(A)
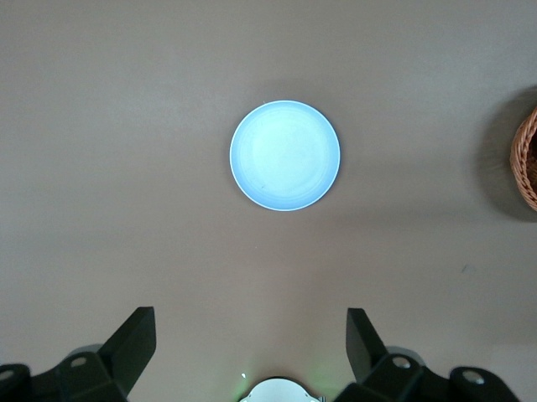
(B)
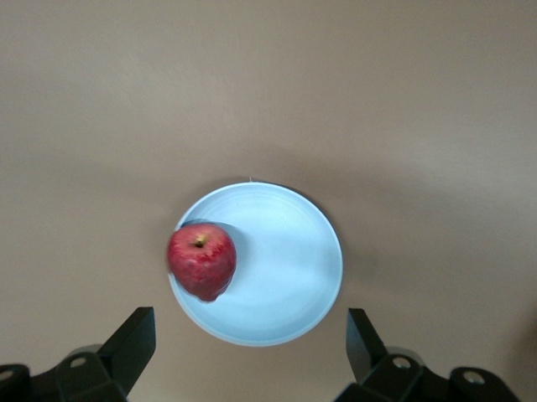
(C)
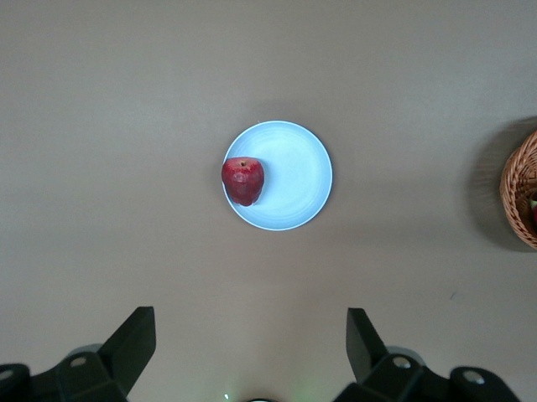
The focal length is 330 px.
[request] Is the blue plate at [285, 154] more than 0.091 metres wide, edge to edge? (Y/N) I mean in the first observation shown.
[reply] Y
